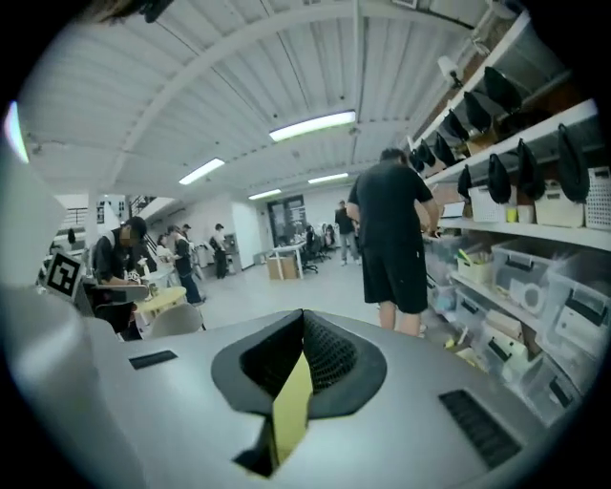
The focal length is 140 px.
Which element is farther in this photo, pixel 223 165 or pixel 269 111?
pixel 223 165

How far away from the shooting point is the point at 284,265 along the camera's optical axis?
3231 mm

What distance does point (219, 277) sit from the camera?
3.872 meters

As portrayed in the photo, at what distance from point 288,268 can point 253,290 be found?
905 millimetres

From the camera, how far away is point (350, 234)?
138.77 inches

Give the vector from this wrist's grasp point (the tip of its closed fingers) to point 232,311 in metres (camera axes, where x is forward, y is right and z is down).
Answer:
(1.926, -1.160, 1.066)

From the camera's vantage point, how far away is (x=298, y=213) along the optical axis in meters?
5.285

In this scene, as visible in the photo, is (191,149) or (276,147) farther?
(276,147)

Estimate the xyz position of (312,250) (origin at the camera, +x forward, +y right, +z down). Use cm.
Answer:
(329.6, 16.7, 20.1)

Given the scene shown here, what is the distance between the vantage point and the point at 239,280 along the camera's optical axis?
3577 millimetres

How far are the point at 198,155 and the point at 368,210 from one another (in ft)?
10.395

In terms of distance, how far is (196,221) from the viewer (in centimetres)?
438.5

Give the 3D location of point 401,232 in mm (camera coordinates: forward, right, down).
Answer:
(740, 553, -54)

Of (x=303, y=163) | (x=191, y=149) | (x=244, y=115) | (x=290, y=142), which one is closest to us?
(x=244, y=115)

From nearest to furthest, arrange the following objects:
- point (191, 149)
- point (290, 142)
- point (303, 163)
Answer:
point (191, 149) → point (290, 142) → point (303, 163)

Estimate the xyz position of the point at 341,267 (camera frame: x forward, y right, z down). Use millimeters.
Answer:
(3501, 895, 647)

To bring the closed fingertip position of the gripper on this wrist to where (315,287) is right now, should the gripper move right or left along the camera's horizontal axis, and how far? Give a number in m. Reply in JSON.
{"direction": "right", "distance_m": 0.194}

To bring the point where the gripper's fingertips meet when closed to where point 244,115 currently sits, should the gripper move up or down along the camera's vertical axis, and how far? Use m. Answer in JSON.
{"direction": "up", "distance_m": 1.887}

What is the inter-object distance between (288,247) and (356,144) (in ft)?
9.429

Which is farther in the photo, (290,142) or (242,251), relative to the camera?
(242,251)

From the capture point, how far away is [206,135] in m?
1.743

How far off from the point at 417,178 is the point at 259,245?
558.9 centimetres

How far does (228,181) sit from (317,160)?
2.654 meters

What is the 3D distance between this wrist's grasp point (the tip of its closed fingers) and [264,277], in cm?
374.6

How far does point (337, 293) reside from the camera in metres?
2.238

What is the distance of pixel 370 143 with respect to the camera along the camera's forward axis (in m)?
2.853

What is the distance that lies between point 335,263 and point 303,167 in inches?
115.06
